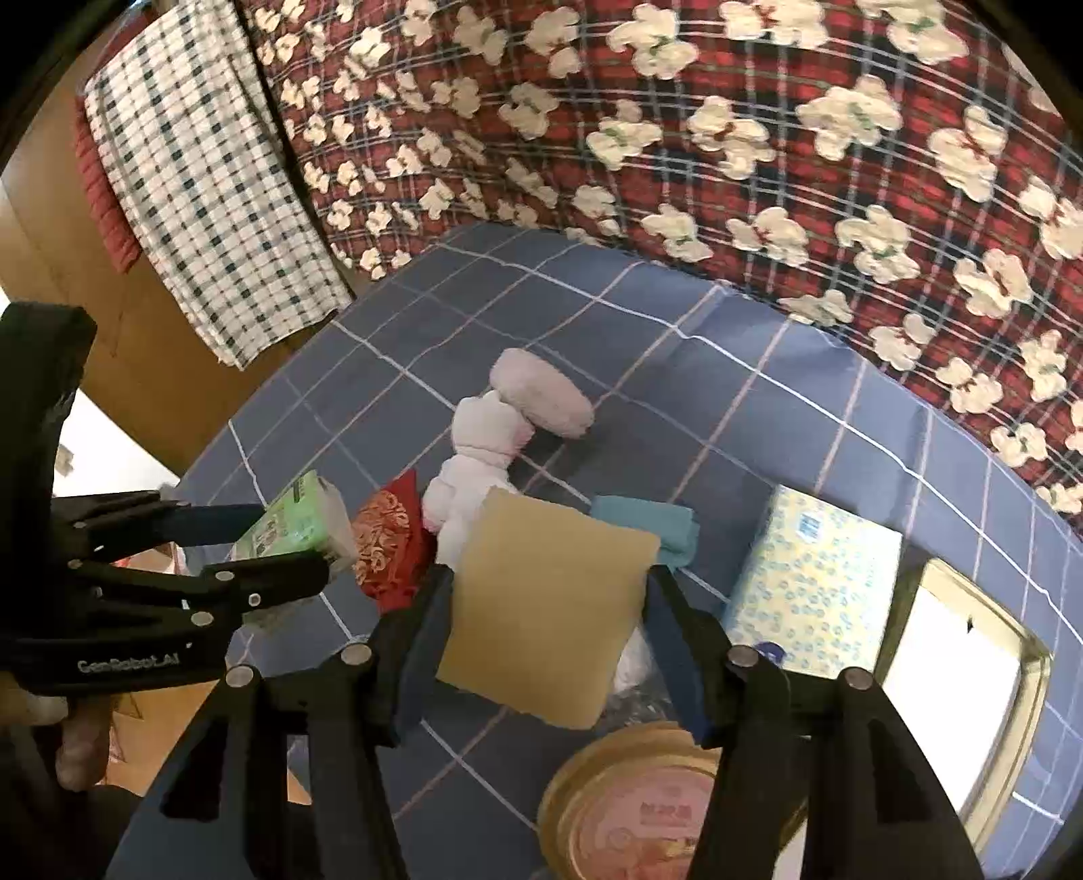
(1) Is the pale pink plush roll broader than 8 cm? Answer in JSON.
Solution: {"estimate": false}
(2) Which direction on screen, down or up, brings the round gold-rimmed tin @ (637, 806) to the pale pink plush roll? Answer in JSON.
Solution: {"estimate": "up"}
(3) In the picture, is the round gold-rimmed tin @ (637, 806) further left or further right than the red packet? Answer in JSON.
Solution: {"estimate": "right"}
